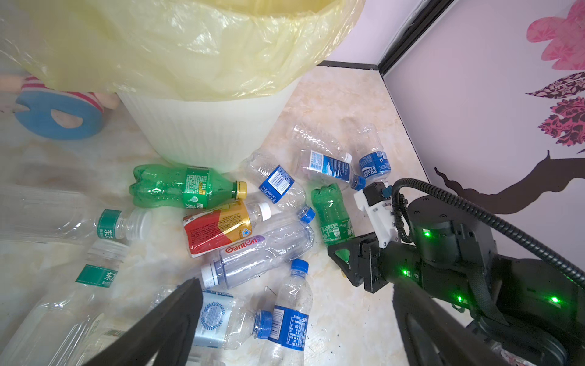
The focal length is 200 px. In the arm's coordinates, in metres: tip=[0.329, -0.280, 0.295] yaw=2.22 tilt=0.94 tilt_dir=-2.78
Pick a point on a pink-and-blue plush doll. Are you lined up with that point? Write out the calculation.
Pink-and-blue plush doll: at (60, 116)
Where the gripper would land if it went straight down: (235, 279)
Offset right in the picture ≈ -0.244 m
Offset up in the picture ≈ 0.184 m
Picture right, in the arm's axes = (cos(yaw), sin(yaw)) = (cos(2.22), sin(2.22)) = (-0.605, 0.797)
Picture up, in the arm's axes = (-sin(yaw), cos(yaw)) = (-0.797, -0.605)
Move = offset right × picture right + offset up × picture up = -0.244 × (-0.605, 0.797) + 0.184 × (-0.797, -0.605) = (0.001, -0.306) m
New position = tip + move = (0.329, -0.280) + (0.001, -0.306) = (0.330, -0.586) m
Length of the move = √(0.001² + (-0.306)²) = 0.306 m
Lined up (within 0.02 m)? 0.306 ≥ 0.02, so no
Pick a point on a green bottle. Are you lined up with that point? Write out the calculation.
Green bottle: at (332, 212)
Where the gripper would land if it went straight down: (235, 279)
Offset right in the picture ≈ 0.166 m
Offset up in the picture ≈ 0.103 m
Picture right, in the arm's axes = (cos(yaw), sin(yaw)) = (cos(2.22), sin(2.22)) = (-0.605, 0.797)
Picture up, in the arm's axes = (-sin(yaw), cos(yaw)) = (-0.797, -0.605)
Move = offset right × picture right + offset up × picture up = 0.166 × (-0.605, 0.797) + 0.103 × (-0.797, -0.605) = (-0.183, 0.070) m
New position = tip + move = (0.329, -0.280) + (-0.183, 0.070) = (0.146, -0.210) m
Length of the move = √((-0.183)² + 0.070²) = 0.196 m
Lined up (within 0.02 m)? 0.196 ≥ 0.02, so no
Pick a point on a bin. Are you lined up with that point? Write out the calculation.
Bin: at (206, 133)
Where the gripper would land if it went straight down: (235, 279)
Offset right in the picture ≈ -0.061 m
Offset up in the picture ≈ 0.146 m
Picture right, in the arm's axes = (cos(yaw), sin(yaw)) = (cos(2.22), sin(2.22)) = (-0.605, 0.797)
Picture up, in the arm's axes = (-sin(yaw), cos(yaw)) = (-0.797, -0.605)
Move = offset right × picture right + offset up × picture up = -0.061 × (-0.605, 0.797) + 0.146 × (-0.797, -0.605) = (-0.079, -0.137) m
New position = tip + move = (0.329, -0.280) + (-0.079, -0.137) = (0.250, -0.417) m
Length of the move = √((-0.079)² + (-0.137)²) = 0.158 m
Lined up (within 0.02 m)? 0.158 ≥ 0.02, so no
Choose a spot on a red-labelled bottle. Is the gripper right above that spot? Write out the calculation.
Red-labelled bottle: at (218, 228)
Where the gripper would land if it went straight down: (235, 279)
Offset right in the picture ≈ -0.033 m
Offset up in the picture ≈ 0.064 m
Picture right, in the arm's axes = (cos(yaw), sin(yaw)) = (cos(2.22), sin(2.22)) = (-0.605, 0.797)
Picture up, in the arm's axes = (-sin(yaw), cos(yaw)) = (-0.797, -0.605)
Move = offset right × picture right + offset up × picture up = -0.033 × (-0.605, 0.797) + 0.064 × (-0.797, -0.605) = (-0.031, -0.065) m
New position = tip + move = (0.329, -0.280) + (-0.031, -0.065) = (0.298, -0.345) m
Length of the move = √((-0.031)² + (-0.065)²) = 0.072 m
Lined up (within 0.02 m)? 0.072 ≥ 0.02, so no
